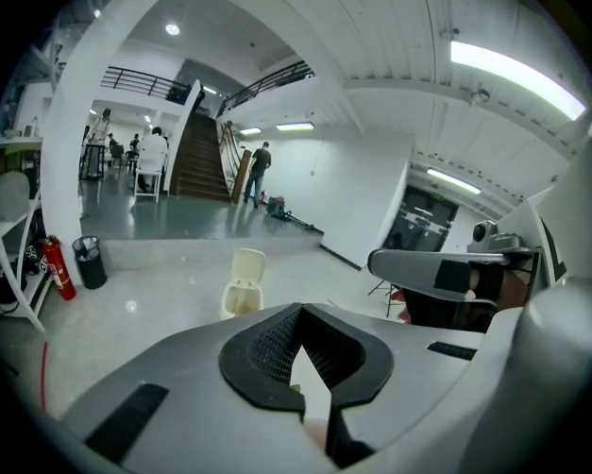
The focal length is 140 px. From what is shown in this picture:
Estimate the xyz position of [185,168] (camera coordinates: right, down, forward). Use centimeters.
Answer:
(-256.5, -157.9, 263.7)

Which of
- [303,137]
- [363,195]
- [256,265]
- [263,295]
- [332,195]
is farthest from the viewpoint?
[303,137]

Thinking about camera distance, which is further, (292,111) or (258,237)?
(292,111)

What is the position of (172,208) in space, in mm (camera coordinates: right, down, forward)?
(-1768, -406, 1650)

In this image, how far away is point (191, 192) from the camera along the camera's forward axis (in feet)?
8.182

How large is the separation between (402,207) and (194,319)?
5.654 m

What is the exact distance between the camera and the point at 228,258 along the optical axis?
1588mm

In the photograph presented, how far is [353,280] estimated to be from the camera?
2181mm

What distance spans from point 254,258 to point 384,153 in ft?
9.827

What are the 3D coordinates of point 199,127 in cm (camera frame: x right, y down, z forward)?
(-335.1, -376.9, 365.9)

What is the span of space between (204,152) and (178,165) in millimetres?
1702

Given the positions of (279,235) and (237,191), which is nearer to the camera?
(279,235)

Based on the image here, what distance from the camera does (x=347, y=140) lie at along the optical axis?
8.784 feet

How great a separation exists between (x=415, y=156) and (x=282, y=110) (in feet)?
10.888

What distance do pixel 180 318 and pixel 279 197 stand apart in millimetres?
2994

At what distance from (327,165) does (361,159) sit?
78.5 cm

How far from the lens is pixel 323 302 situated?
4.805 ft

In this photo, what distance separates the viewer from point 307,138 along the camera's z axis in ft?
10.978

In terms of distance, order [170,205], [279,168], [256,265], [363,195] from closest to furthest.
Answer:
[256,265]
[170,205]
[363,195]
[279,168]

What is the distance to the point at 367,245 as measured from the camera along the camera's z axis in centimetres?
258.3

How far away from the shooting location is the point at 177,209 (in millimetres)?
1682

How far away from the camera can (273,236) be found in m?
2.094

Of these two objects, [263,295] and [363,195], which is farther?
[363,195]
